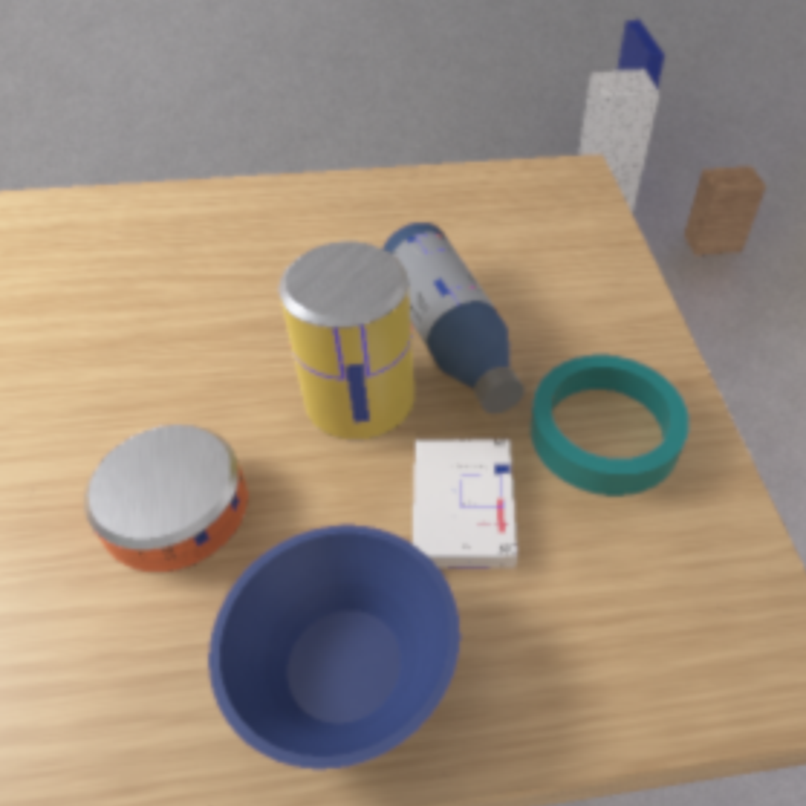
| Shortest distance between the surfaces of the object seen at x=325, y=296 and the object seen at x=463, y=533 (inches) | 0.9 |
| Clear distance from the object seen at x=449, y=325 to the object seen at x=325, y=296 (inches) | 0.6 |
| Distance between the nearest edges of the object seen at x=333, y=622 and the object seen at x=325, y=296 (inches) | 3.4 |
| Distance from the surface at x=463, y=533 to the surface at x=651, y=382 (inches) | 6.5 |
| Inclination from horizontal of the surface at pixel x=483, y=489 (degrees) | 0 |
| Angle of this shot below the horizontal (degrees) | 50 |
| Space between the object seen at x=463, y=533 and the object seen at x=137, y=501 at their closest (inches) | 3.9 |
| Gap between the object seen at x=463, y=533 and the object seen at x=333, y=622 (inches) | 0.9 |
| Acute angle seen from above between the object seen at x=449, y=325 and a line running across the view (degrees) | 70 |
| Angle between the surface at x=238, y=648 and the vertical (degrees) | 33 |
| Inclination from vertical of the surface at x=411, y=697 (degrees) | 35 |
